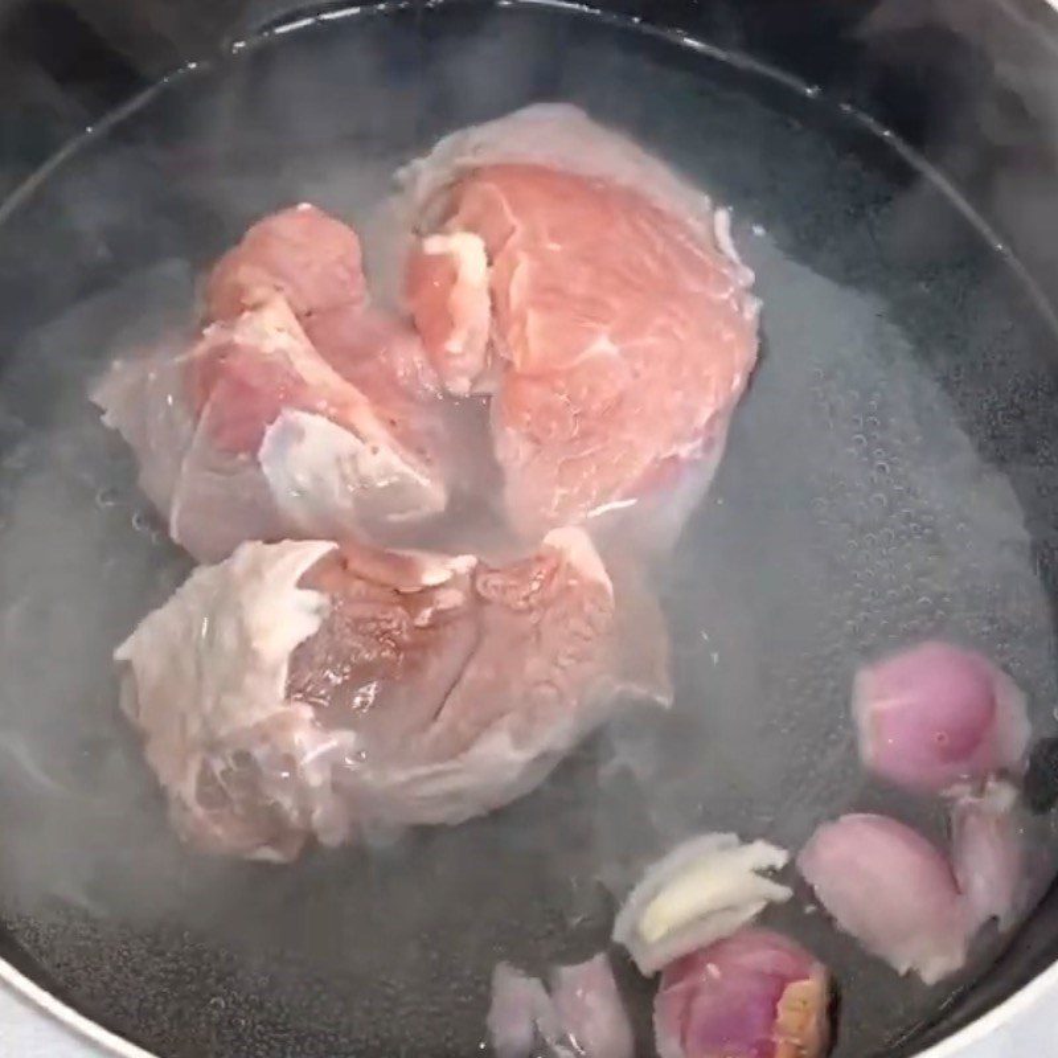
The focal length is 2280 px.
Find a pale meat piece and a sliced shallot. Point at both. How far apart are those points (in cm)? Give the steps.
Pale meat piece: at (377, 688), depth ≈ 46.6 cm
Sliced shallot: at (697, 898), depth ≈ 46.4 cm
Gap across the image ≈ 7.8 cm
Depth gap = 46.6 - 46.4 = 0.2 cm
Straight-line distance = √(gap across the image² + depth gap²) = √(7.8² + 0.2²) = 7.8 cm
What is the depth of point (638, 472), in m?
0.493
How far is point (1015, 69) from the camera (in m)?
0.530
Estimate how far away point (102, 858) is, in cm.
46.9
